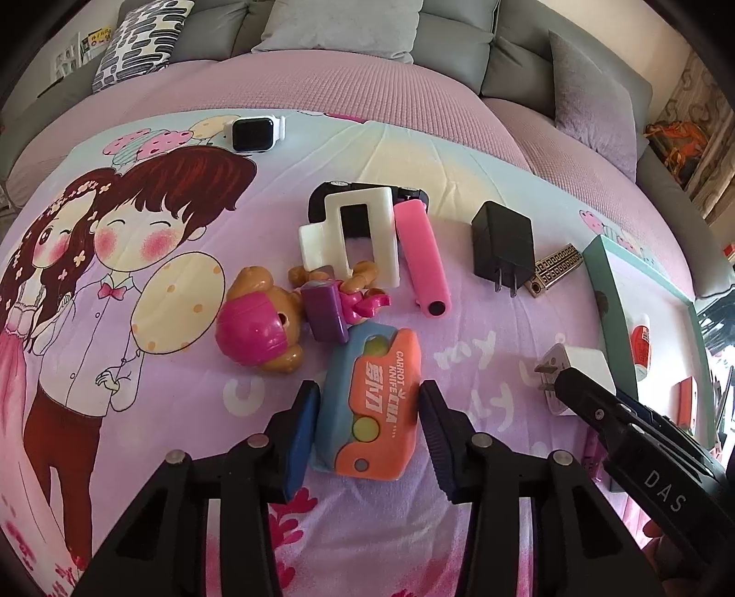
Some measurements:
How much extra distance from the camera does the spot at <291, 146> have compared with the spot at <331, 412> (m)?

0.102 m

